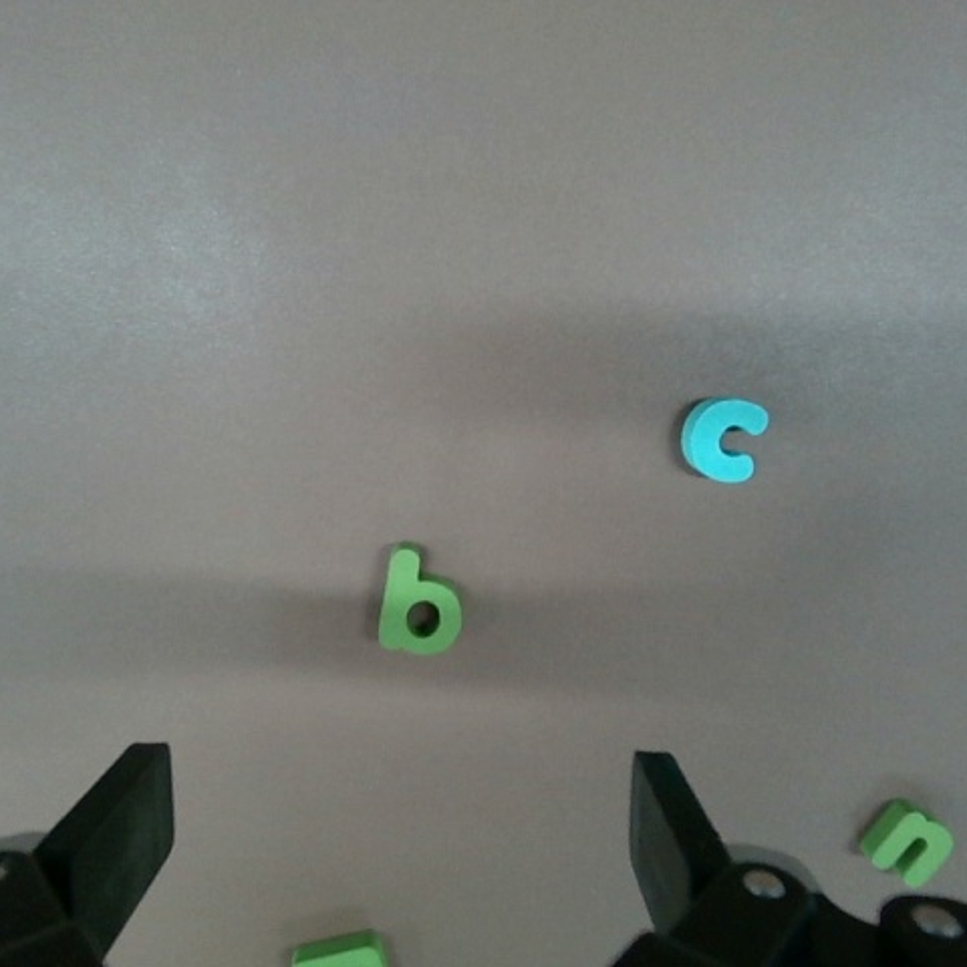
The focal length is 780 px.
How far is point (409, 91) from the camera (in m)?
0.214
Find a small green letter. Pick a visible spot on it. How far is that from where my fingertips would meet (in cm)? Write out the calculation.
Where the fingertips would meet: pixel (402, 787), depth ≈ 16.4 cm
Small green letter: pixel (420, 619), depth ≈ 24.6 cm
Forward = object depth - fingertip depth = 24.6 - 16.4 = 8.2 cm
Right of the fingertips ≈ 0.0 cm
Down from the fingertips ≈ -2.2 cm
Distance = sqrt(forward^2 + right^2 + down^2) = sqrt(8.2^2 + 0.0^2 + (-2.2)^2) = 8.5 cm
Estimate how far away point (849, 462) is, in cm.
24.3
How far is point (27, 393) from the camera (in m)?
0.227
